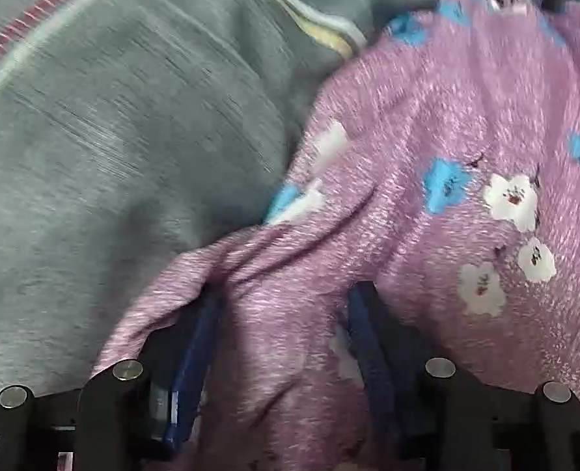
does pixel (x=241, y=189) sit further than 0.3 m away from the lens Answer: no
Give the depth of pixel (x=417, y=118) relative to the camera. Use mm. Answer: 106 mm
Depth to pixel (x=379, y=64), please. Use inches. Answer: 4.8 in
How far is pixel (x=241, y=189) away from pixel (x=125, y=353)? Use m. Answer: 0.052 m
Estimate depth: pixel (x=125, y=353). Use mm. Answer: 85 mm
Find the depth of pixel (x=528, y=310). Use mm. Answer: 84 mm
